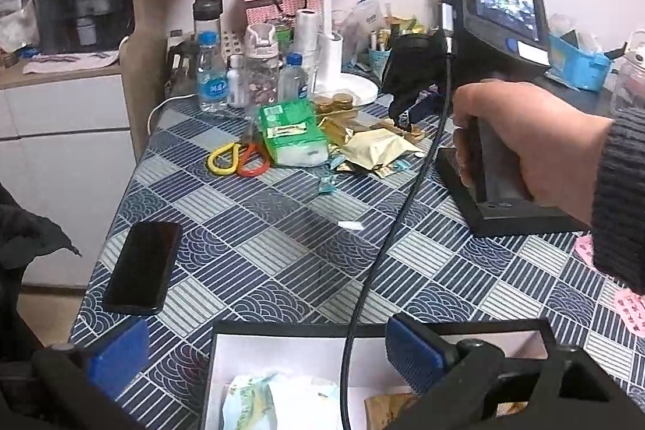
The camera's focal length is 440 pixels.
Q1. After a vertical flip (top swapped with bottom), which half of the image would the black phone located at (139, 282) be in, right or left?
(1) left
(2) right
A1. (1) left

Q2. To drag the green tissue pack located at (294, 141) away from the black phone located at (139, 282), should I pull it rightward in the picture?
(1) no
(2) yes
A2. (2) yes

